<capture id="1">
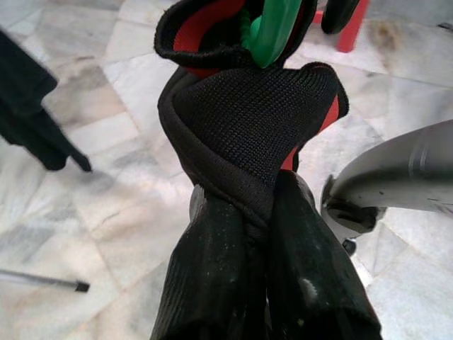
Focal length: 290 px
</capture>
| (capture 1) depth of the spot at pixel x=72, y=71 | 1.045 metres |
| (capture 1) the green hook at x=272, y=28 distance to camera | 0.065 metres |
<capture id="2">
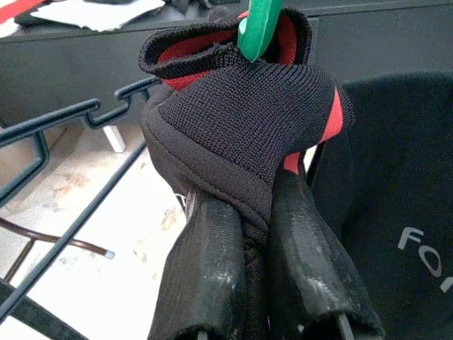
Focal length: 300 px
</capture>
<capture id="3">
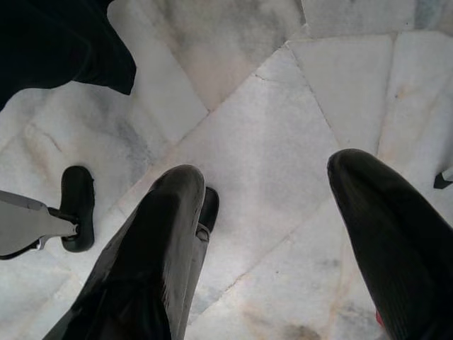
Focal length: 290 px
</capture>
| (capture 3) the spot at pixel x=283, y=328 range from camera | 0.683 metres |
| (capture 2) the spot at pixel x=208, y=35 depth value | 0.081 metres |
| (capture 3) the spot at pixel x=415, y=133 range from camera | 0.639 metres |
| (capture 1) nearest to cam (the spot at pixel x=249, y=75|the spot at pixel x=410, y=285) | the spot at pixel x=249, y=75 |
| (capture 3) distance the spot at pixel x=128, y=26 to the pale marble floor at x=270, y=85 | 0.333 metres |
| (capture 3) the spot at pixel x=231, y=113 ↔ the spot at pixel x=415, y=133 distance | 0.415 metres |
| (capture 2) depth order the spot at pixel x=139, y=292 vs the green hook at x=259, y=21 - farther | the spot at pixel x=139, y=292 |
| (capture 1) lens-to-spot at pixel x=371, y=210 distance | 0.404 metres |
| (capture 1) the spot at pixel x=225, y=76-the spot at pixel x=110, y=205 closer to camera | the spot at pixel x=225, y=76 |
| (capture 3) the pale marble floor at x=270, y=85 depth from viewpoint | 0.628 metres |
